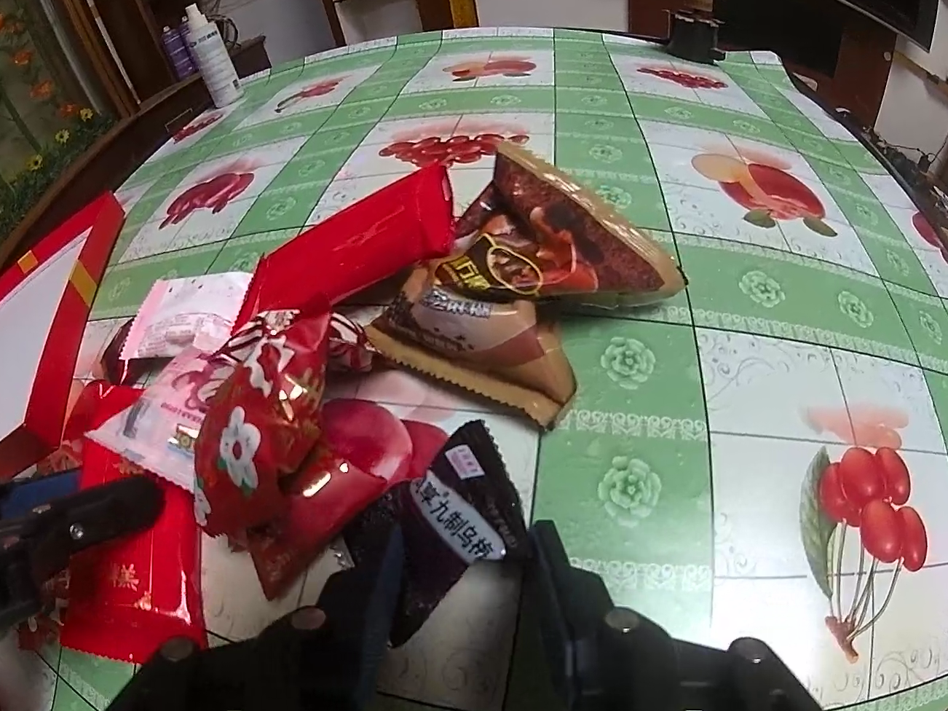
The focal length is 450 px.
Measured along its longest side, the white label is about 28 mm.
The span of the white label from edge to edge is 11 mm.
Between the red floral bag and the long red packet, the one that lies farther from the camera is the long red packet.
